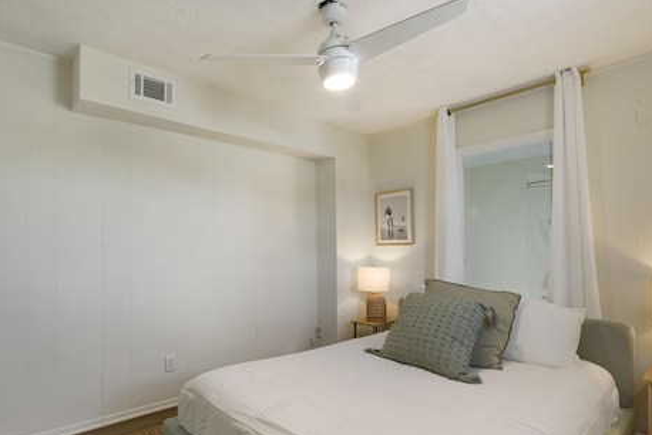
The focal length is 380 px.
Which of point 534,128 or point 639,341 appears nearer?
point 639,341

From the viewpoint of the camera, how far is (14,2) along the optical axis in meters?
2.00

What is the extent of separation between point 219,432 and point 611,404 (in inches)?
78.4

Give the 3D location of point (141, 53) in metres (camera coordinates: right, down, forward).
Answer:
(-1.18, -1.04, 2.51)

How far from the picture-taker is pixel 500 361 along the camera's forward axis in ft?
7.29

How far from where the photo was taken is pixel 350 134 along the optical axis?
4117mm

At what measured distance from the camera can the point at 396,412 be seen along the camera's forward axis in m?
1.56

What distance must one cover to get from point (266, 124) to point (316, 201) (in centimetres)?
103

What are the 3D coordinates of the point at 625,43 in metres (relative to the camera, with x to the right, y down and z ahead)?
(1.83, -1.06, 2.50)

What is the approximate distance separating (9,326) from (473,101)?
12.2 feet

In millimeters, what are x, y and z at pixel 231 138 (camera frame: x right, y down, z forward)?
(-794, -648, 3238)

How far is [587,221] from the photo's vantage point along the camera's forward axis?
2644 millimetres

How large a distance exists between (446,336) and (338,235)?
1.85 m

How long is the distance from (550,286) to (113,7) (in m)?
3.27

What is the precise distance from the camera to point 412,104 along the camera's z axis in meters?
3.43

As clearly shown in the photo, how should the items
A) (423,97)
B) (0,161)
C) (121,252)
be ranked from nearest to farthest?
(0,161)
(121,252)
(423,97)

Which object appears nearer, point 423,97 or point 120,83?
point 120,83

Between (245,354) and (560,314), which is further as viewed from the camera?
(245,354)

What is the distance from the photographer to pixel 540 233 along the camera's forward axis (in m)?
3.55

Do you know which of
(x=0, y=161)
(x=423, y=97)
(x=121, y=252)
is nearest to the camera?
(x=0, y=161)

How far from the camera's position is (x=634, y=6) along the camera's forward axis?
213cm

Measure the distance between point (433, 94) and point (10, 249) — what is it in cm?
319

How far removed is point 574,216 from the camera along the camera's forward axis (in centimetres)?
268
